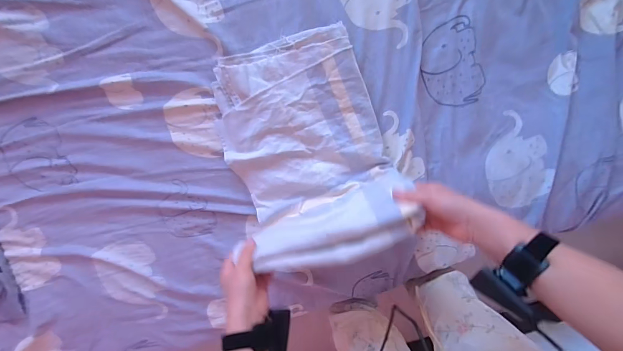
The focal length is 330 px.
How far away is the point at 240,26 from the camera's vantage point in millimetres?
665

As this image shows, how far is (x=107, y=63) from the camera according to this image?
0.684 metres

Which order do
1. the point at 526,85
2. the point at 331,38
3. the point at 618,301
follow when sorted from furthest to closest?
1. the point at 526,85
2. the point at 331,38
3. the point at 618,301

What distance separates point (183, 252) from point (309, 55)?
499 mm

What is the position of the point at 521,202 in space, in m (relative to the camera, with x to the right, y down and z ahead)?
(0.453, 0.057, 0.706)

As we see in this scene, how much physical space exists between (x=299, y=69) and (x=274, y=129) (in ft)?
0.414

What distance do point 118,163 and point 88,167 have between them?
0.068m

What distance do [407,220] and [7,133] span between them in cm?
83.3

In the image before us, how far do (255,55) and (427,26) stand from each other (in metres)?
0.362

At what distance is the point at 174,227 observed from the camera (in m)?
0.719

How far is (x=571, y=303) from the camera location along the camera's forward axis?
34.6 centimetres

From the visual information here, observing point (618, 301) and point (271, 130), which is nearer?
point (618, 301)

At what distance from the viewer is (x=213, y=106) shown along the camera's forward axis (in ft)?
2.270

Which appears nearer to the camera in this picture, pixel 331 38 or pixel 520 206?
pixel 331 38

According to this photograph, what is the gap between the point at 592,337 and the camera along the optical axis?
0.334 metres

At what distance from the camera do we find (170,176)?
70.5 cm

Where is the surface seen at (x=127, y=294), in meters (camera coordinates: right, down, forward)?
(-0.412, 0.267, 0.734)

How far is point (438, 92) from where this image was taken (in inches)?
27.00

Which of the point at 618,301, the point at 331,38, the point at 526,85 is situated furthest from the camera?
the point at 526,85

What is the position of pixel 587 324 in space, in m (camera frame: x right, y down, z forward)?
(0.283, 0.152, 0.336)

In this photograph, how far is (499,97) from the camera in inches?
27.22

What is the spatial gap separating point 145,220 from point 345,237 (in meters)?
0.483

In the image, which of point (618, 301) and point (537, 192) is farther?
point (537, 192)
